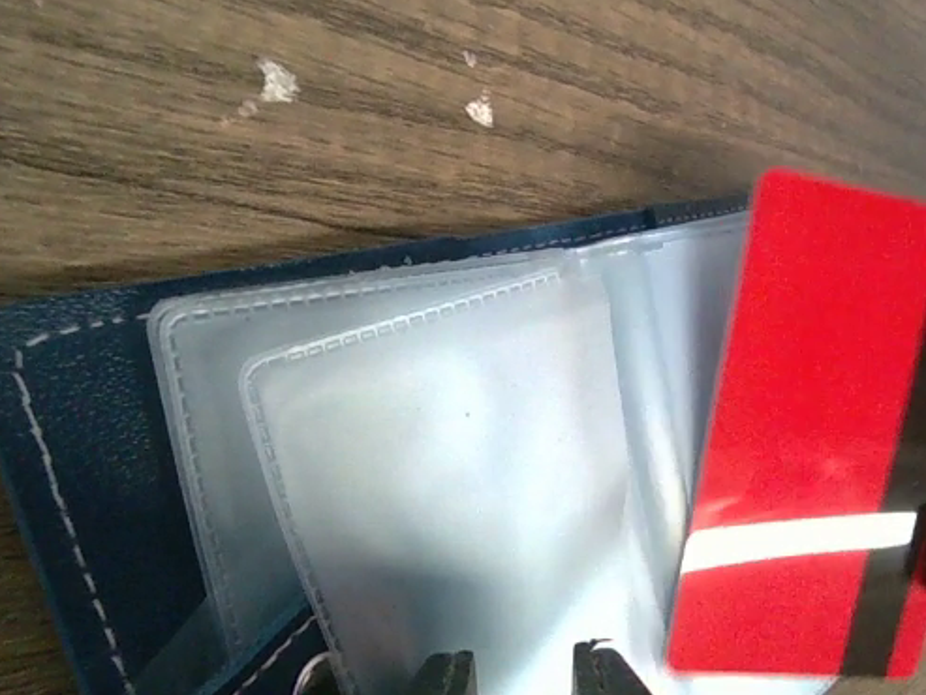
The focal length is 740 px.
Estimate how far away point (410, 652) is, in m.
0.097
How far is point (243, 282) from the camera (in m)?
0.087
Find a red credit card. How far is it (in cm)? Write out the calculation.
Position in the image: (874, 308)
Endpoints: (784, 672), (898, 197)
Size in the image = √((898 - 784)² + (672 - 197)²) = 488 px
True size ≈ 8.6 cm
Distance = focal length × true size / size in the image = 740 × 8.6 / 488 = 13.0 cm
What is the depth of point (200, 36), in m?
0.085
